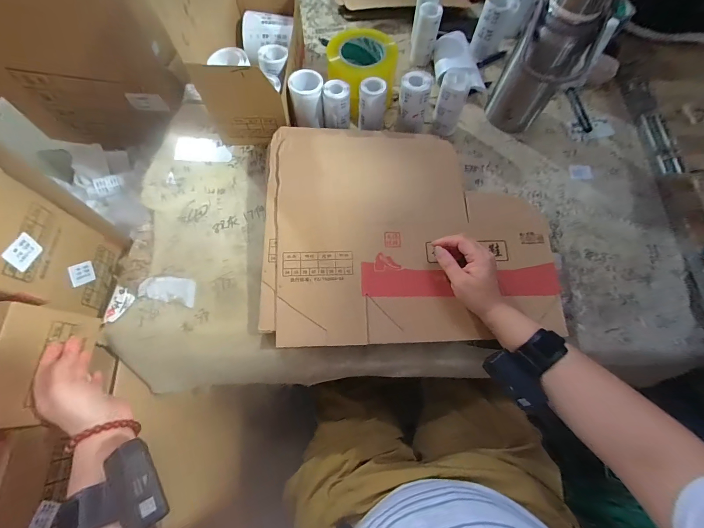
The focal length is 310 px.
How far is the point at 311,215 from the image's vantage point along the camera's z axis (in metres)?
0.475

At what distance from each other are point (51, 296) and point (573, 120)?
952mm

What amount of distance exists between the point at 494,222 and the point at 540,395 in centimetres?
26.7

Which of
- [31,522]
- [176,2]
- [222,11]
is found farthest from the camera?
[222,11]

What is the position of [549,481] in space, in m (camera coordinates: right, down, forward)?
(0.315, 0.348, 0.494)

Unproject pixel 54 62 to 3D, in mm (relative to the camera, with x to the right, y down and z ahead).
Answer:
(-800, -542, 834)

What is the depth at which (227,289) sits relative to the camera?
475 mm

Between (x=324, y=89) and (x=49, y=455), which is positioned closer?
(x=49, y=455)

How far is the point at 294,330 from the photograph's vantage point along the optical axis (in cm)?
43.7

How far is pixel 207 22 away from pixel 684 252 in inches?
35.82

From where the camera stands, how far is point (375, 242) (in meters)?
0.472

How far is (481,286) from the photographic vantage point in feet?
1.329

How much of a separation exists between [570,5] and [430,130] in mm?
251

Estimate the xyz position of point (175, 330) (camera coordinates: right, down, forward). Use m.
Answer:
(-0.256, 0.096, 0.448)

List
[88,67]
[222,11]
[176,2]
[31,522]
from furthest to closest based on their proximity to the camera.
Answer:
[88,67] → [222,11] → [176,2] → [31,522]

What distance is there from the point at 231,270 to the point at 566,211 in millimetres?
603

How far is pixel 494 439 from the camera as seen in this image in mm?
531

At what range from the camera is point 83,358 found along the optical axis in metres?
0.403

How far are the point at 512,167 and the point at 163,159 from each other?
0.644 metres

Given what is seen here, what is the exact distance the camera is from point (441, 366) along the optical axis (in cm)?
48.4

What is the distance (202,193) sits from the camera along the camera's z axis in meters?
0.538

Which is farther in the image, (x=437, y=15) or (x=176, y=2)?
(x=437, y=15)

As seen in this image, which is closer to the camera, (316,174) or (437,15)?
(316,174)
